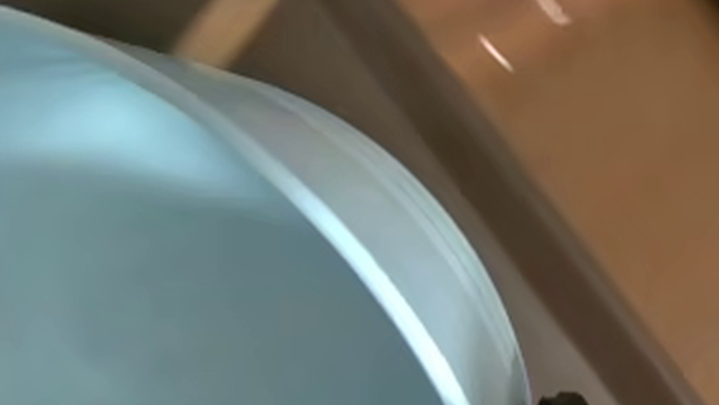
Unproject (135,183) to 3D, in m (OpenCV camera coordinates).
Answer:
(-0.032, -0.003, 0.131)

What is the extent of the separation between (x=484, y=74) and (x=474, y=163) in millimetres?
30

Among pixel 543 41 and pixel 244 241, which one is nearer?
pixel 244 241

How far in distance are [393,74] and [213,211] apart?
0.124 meters

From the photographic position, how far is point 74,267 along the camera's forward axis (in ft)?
0.454

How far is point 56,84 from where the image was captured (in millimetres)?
124

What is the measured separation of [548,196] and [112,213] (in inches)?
5.36

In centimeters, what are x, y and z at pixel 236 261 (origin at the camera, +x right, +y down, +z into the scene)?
(-1.7, 0.9, 12.9)

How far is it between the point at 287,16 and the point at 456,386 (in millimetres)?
185

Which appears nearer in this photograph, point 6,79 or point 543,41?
point 6,79

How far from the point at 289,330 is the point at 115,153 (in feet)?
0.120

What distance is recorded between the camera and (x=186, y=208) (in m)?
0.130

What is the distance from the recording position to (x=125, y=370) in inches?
5.48

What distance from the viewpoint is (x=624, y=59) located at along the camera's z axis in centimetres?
25.1

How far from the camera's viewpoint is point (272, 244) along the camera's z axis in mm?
125

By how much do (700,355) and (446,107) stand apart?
0.102 meters

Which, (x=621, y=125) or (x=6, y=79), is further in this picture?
(x=621, y=125)

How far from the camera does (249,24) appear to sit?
245mm

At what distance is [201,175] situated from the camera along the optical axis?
12.7 centimetres

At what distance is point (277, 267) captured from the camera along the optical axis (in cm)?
12.6

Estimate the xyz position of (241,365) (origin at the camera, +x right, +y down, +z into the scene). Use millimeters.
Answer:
(-17, 24, 132)
